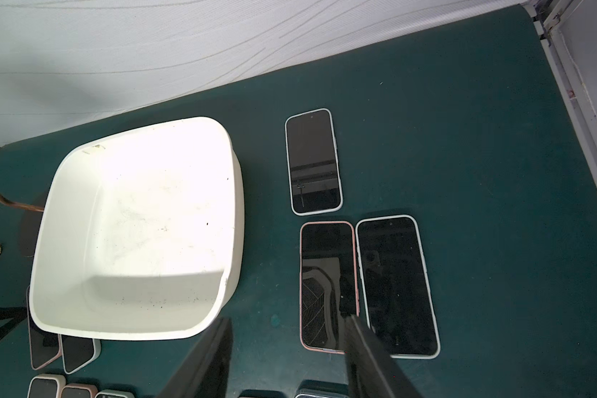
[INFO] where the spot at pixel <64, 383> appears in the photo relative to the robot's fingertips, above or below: below
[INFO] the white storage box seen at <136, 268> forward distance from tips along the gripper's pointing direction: 263mm
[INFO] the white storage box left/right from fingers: left 258mm
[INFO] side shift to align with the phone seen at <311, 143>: right 45mm
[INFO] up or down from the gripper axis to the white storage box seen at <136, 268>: down
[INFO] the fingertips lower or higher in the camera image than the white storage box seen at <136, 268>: lower
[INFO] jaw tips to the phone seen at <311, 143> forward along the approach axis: 316mm
